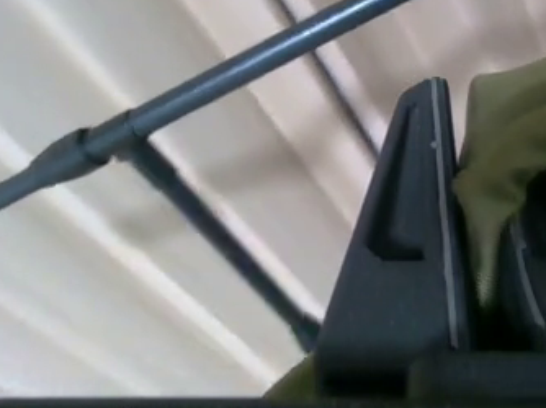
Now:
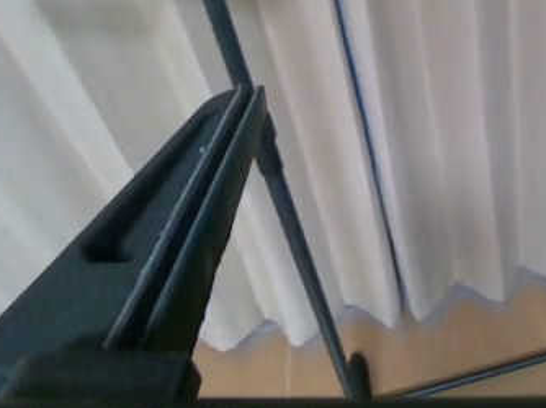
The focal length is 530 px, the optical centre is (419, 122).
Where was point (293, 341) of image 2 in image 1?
out of view
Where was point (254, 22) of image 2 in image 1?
[308, 174]
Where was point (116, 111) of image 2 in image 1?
[209, 280]
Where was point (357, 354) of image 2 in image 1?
out of view
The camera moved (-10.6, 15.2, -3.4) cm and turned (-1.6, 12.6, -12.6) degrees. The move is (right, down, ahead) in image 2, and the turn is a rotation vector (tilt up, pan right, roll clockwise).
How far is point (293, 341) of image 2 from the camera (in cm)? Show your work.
Same point in image 1: out of view, so can't triangulate
Estimated depth ≈ 118.2 cm
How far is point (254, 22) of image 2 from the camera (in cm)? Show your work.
Same point in image 1: (308, 174)
Lens distortion: small
Corrected for the turn = (308, 174) rotated by (1.6, -12.6, 12.6) degrees = (172, 122)
Parallax in y = 122 − 22 = 100 px
Pixels from centre = 122 − 122 = 0 px
Depth = (focal length × move down − pixels from centre × move ahead) ÷ parallax = (530 × 15.2 − 0 × (-3.4)) ÷ 100 = (8056 − 0) ÷ 100 = 8056 ÷ 100 = 80.6 cm
